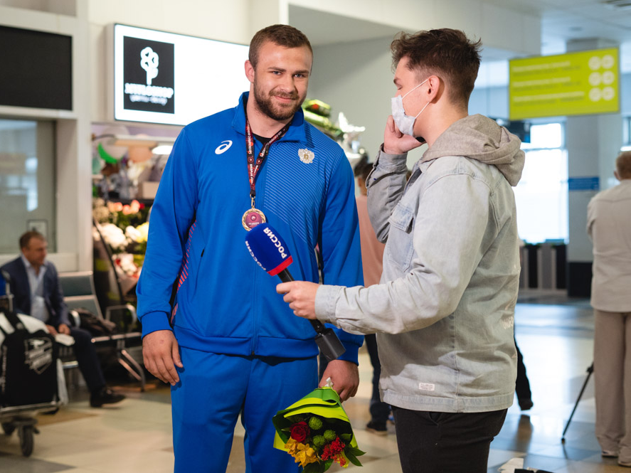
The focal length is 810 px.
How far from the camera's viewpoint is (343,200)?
2441mm

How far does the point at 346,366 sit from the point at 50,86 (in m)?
6.02

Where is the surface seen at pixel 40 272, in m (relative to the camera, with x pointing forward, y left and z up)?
(6.69, 2.28, -0.30)

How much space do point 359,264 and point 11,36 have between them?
583cm

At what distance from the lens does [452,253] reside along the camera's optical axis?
1.72 meters

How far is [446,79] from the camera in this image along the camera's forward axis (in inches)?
75.3

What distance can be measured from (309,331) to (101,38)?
630 centimetres

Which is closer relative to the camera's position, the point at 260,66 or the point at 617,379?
the point at 260,66

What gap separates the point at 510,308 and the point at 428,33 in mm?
692

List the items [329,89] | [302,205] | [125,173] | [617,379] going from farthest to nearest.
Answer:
[329,89] → [125,173] → [617,379] → [302,205]

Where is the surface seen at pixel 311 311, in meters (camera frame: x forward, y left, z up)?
(1.83, 0.01, -0.17)

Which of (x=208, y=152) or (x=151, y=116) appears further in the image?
(x=151, y=116)

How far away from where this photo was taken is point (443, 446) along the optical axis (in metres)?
1.86

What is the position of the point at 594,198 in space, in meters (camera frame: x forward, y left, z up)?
(5.17, -1.79, 0.24)

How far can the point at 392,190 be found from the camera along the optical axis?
213 centimetres

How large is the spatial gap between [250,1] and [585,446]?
6.15m

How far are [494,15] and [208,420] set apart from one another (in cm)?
1073

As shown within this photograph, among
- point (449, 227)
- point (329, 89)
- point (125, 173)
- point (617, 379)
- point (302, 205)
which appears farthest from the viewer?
point (329, 89)

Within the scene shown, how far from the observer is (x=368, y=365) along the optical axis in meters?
8.71

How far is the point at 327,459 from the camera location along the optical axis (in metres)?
1.90

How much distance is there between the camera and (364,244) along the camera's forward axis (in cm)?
566

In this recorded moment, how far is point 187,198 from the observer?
2.36 meters

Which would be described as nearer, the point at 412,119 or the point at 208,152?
the point at 412,119
